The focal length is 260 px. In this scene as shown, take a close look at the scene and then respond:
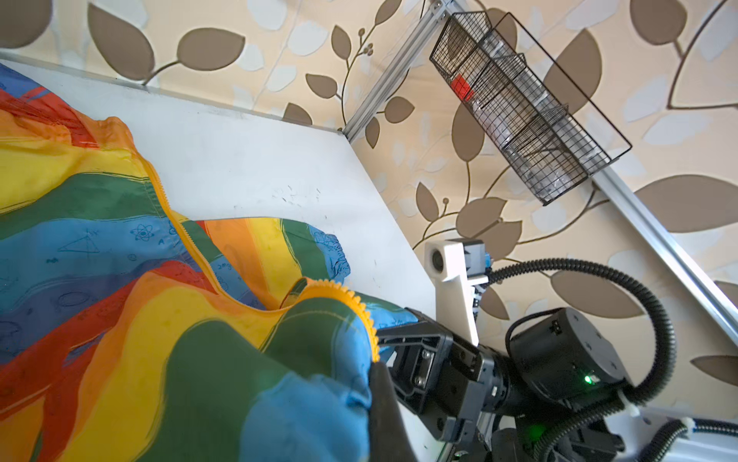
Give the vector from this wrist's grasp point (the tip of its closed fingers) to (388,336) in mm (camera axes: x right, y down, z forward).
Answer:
(16, 29, 115)

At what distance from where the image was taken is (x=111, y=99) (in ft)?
1.24

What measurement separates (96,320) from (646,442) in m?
0.51

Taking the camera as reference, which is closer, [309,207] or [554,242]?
[309,207]

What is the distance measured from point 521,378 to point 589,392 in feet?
0.15

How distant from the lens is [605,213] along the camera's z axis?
0.51 meters

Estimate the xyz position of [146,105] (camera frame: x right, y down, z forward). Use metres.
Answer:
(-0.355, -0.187, 0.409)

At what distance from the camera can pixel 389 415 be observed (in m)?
0.07

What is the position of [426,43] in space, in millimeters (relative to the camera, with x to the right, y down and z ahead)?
(148, -461, 675)

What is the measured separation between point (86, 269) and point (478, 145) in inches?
27.71

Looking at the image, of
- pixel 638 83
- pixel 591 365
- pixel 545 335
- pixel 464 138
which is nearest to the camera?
pixel 591 365

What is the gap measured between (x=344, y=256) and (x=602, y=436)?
15.30 inches

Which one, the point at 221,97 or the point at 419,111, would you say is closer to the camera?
the point at 221,97

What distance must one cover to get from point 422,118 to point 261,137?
1.392 feet

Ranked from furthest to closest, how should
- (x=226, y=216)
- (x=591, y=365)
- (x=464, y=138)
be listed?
(x=464, y=138), (x=226, y=216), (x=591, y=365)

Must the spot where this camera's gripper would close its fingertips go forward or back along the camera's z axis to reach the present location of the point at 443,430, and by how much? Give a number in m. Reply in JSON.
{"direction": "forward", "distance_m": 0.101}

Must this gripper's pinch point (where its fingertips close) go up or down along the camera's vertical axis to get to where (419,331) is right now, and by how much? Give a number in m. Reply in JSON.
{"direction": "down", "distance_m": 0.030}

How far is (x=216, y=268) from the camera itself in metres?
0.32

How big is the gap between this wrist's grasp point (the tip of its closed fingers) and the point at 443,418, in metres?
0.15

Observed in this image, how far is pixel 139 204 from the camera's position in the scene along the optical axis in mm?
290

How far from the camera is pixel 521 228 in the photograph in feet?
1.97

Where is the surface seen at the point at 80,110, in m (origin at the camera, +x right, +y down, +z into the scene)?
(-0.385, -0.150, 0.342)

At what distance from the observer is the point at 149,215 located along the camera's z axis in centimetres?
29.5

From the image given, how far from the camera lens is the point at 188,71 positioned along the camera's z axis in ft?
1.52

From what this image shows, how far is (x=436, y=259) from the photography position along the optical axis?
24.7cm

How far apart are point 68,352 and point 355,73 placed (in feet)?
2.30

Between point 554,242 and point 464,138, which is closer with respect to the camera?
point 554,242
